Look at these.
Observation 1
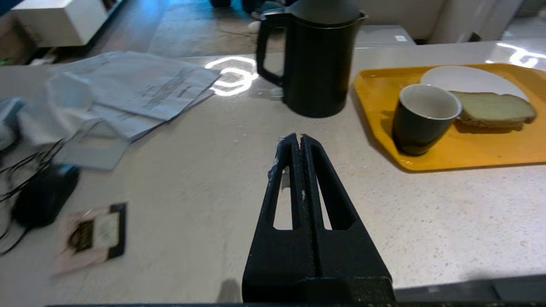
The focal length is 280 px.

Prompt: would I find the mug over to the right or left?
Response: right

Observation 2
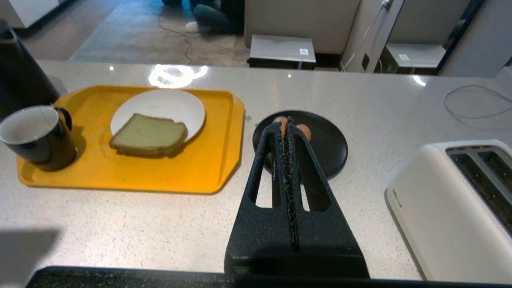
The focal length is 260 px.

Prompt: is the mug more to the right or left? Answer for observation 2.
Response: left

